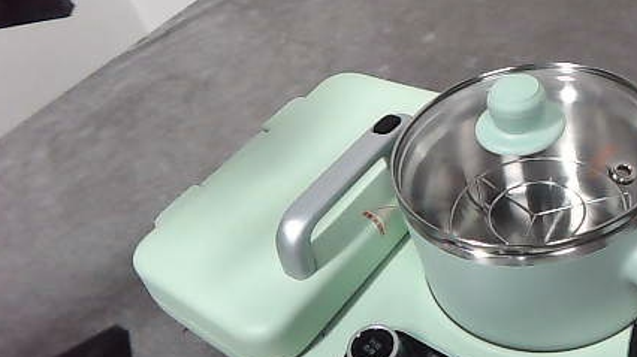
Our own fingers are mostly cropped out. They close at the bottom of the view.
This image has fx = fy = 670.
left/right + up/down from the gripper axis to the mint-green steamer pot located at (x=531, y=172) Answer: right 9 centimetres, down 6 centimetres
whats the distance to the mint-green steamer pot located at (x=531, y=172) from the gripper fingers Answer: roughly 29 centimetres
